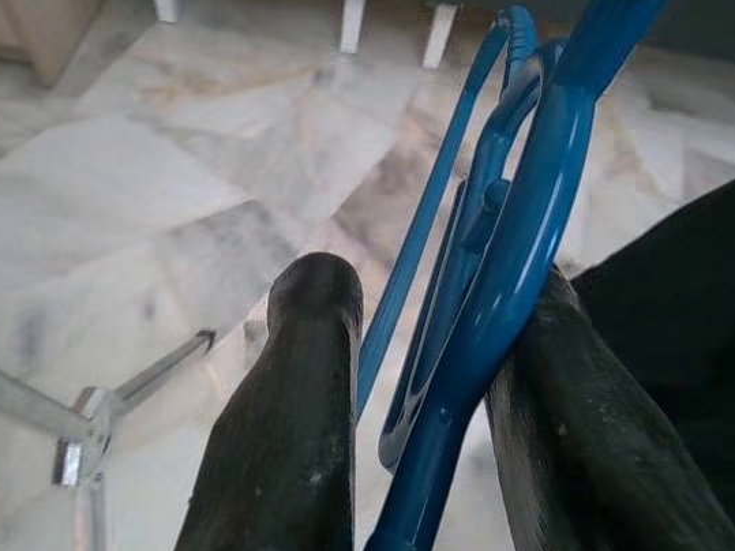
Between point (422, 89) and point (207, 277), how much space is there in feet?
1.99

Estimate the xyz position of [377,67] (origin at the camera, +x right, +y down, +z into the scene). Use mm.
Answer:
(21, -441, 1154)

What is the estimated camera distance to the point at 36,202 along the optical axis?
872 mm

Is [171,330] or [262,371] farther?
[171,330]

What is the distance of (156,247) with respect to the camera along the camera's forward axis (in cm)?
87.4

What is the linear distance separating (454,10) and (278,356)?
1136 mm

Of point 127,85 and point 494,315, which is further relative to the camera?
point 127,85

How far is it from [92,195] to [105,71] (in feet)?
0.94

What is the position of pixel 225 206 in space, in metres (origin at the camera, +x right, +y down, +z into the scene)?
(-0.238, -0.117, 0.930)

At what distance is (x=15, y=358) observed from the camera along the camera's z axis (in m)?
0.76

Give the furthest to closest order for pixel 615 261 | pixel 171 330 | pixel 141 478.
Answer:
pixel 171 330 > pixel 141 478 > pixel 615 261

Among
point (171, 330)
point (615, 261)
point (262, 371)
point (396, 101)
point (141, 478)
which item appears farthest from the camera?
point (396, 101)

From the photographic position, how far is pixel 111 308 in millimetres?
817

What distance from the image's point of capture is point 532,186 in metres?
0.07

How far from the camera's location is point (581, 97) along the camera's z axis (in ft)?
0.24

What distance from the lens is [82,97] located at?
0.98m

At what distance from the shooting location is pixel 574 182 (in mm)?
72

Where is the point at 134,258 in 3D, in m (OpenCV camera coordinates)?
(-0.363, -0.027, 0.859)

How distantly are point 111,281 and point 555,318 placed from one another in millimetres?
867

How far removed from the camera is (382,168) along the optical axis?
3.363 feet

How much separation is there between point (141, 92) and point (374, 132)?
442 millimetres

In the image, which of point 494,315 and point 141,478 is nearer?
point 494,315

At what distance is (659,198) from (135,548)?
1.11 meters
